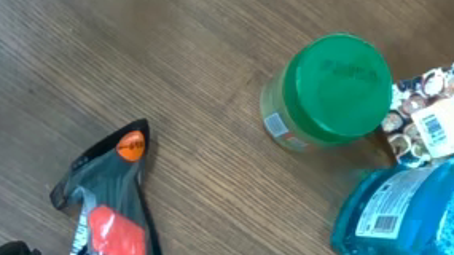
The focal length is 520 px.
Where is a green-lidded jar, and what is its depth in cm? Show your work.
Position in the image: (324, 101)
Endpoints: (291, 60), (365, 134)
Apparent size = sqrt((365 - 291)^2 + (134 - 60)^2) = 105 px
Physical size: about 6.4 cm
Depth = focal length * physical size / apparent size = 520 * 6.4 / 105 = 31.7 cm
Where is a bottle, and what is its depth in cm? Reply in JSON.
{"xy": [422, 214], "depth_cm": 27.9}
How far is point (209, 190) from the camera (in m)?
0.359
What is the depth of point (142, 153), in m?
0.324
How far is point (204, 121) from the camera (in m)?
0.369
